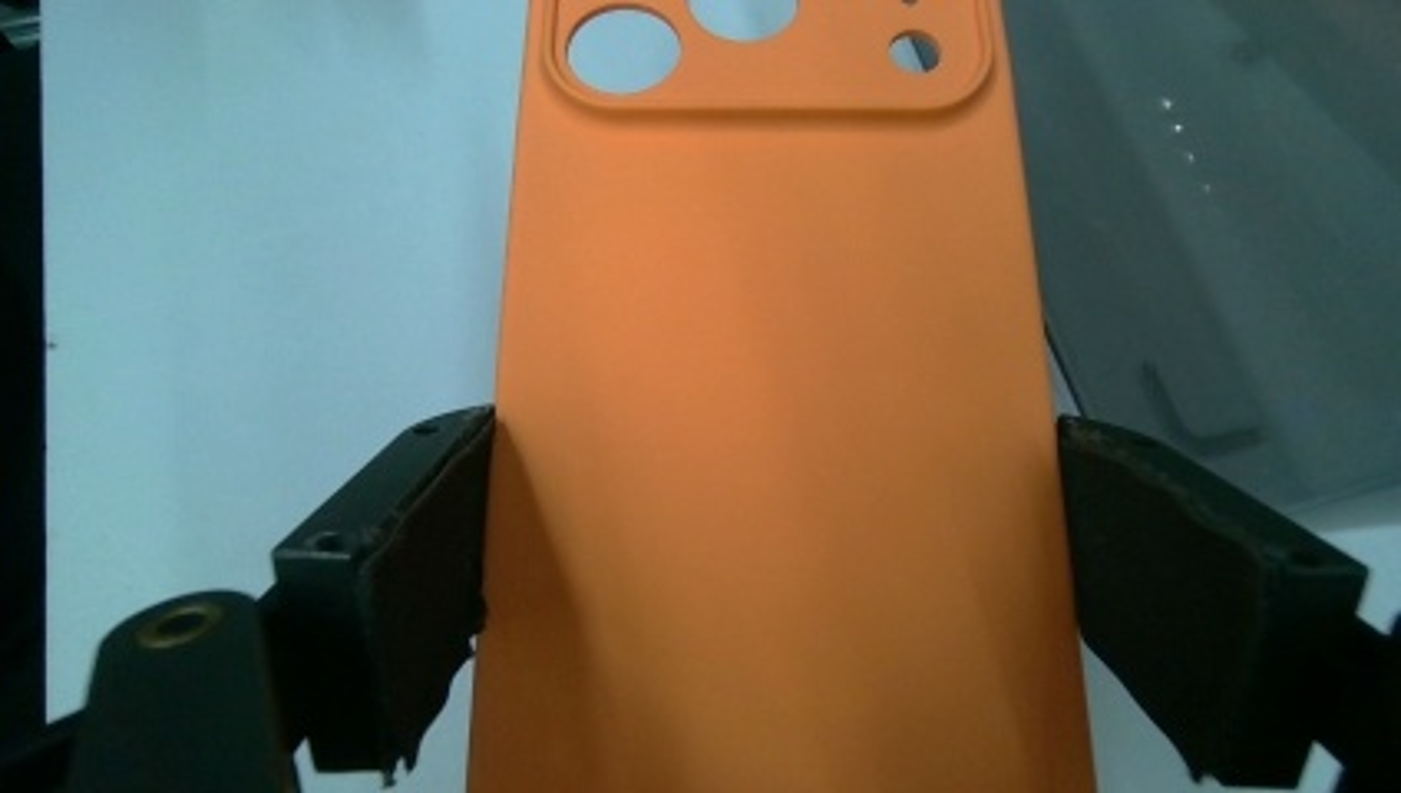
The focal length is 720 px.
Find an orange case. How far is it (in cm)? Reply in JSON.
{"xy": [781, 566], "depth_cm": 7.8}
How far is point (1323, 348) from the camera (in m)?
0.16
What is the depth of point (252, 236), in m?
0.18
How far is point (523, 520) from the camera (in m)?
0.08
